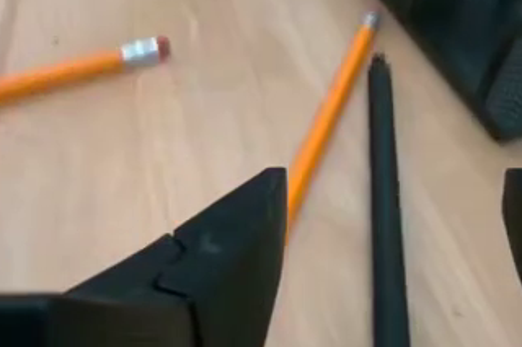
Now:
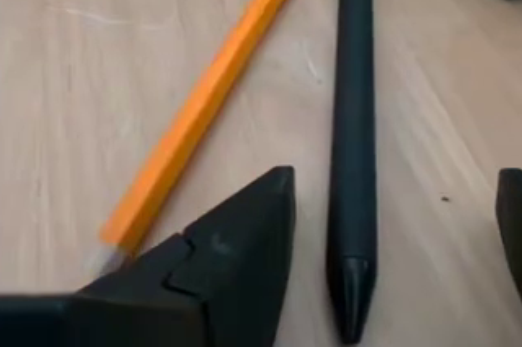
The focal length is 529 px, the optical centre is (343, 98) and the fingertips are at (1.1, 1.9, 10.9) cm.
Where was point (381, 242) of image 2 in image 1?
out of view
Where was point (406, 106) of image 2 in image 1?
[426, 237]
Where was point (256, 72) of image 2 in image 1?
[309, 204]
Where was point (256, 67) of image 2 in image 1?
[308, 200]
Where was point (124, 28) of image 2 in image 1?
[203, 161]
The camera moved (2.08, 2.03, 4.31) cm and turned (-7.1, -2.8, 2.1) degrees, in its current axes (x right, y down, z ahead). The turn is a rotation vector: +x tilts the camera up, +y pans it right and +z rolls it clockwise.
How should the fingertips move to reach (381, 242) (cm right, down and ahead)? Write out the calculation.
In image 1: out of view, so can't triangulate
Depth ≈ 10.9 cm
Right of the camera = (x − centre x) × depth / focal length = (381 − 343) × 10.9 / 529 = 0.8 cm
Down from the camera = (y − centre y) × depth / focal length = (242 − 98) × 10.9 / 529 = 3.0 cm
Offset = (right, down, depth) − fingertips = (0.8, 3.0, 10.9) − (1.1, 1.9, 10.9) = (-0.3, 1.1, 0.0) cm
If I closed now, would that point be between the fingertips? maybe
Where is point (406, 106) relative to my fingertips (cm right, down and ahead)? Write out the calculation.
In image 1: (426, 237)
Lens distortion: small
With the camera's turn undone = (426, 237) rotated by (7.1, 2.8, -2.1) degrees = (454, 166)
Parallax in y = 166 − 106 = 60 px
Pixels from centre = 166 − 98 = 68 px
Depth = (focal length × move down − pixels from centre × move ahead) / parallax = (529 × 2.03 − 68 × 4.31) / 60 = (1073.87 − 293.08) / 60 = 780.79 / 60 = 13.0 cm
Right of the camera = (x − centre x) × depth / focal length = (406 − 343) × 13.0 / 529 = 1.5 cm
Down from the camera = (y − centre y) × depth / focal length = (106 − 98) × 13.0 / 529 = 0.2 cm
Offset = (right, down, depth) − fingertips = (1.5, 0.2, 13.0) − (1.1, 1.9, 10.9) = (0.4, -1.7, 2.1) cm
If I closed now, would that point be between the fingertips? no
